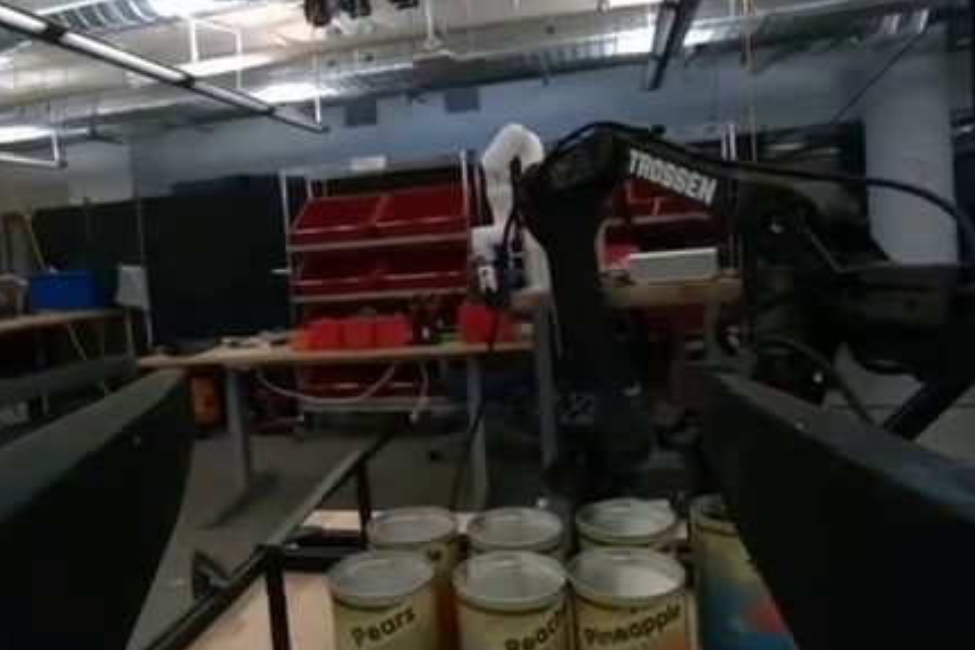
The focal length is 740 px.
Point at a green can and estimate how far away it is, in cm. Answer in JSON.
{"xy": [382, 594], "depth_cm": 42.4}
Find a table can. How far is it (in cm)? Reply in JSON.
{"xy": [629, 580], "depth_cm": 41.8}
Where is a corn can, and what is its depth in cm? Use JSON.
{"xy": [744, 639], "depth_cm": 47.7}
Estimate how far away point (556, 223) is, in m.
0.720
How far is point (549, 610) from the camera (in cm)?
41.0
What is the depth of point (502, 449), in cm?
364.4
